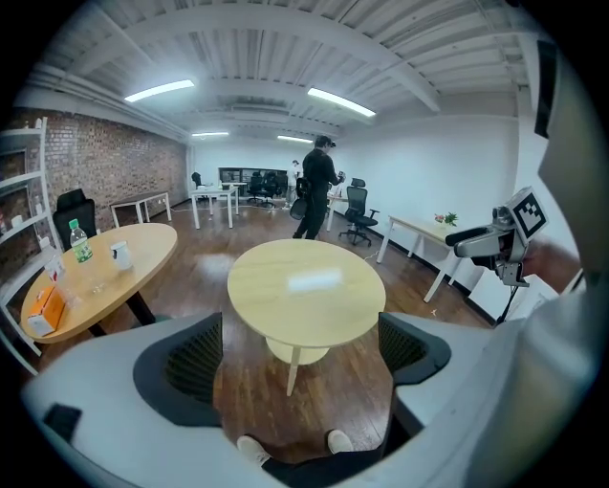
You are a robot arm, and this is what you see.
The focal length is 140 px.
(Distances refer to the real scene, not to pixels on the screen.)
I'm wondering how far point 318,123 is from point 357,231. The distance is about 12.4ft.
Straight-line distance, point 370,151 to point 266,194? Estimated: 11.9ft.
dist point 337,347 to point 228,325? Around 2.8ft.
What distance separates point 266,194 from the camera? It's 16.3ft away.
Could you estimate how far point 413,179 is from the camera? Roughly 7.4ft from the viewpoint.
Point 228,325 nearer to the lens than point 370,151? Reply YES or NO. YES
Does point 318,123 appear deeper in the image than point 357,231? Reply YES or NO. YES
